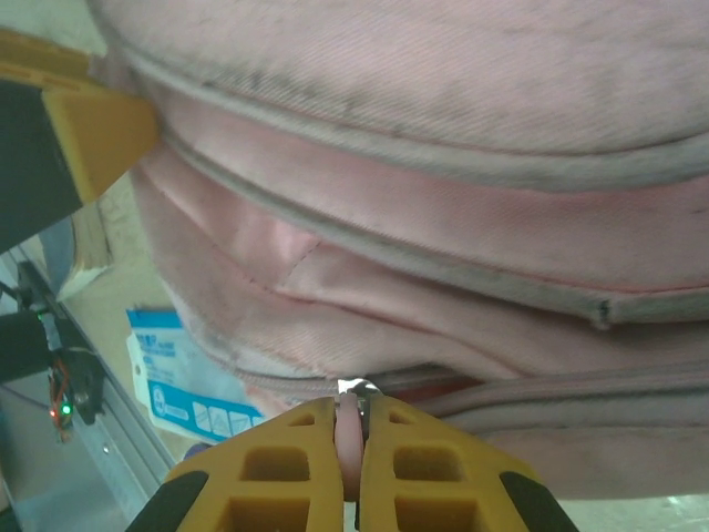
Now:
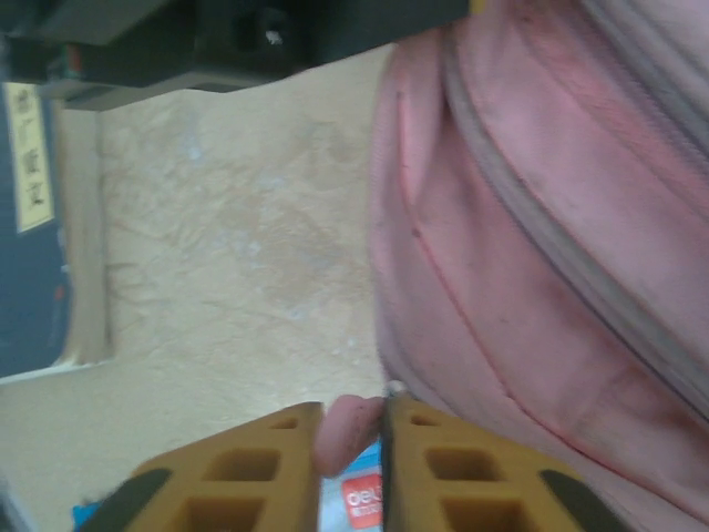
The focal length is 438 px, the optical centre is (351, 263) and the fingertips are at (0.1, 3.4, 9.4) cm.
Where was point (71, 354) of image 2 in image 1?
[80, 262]
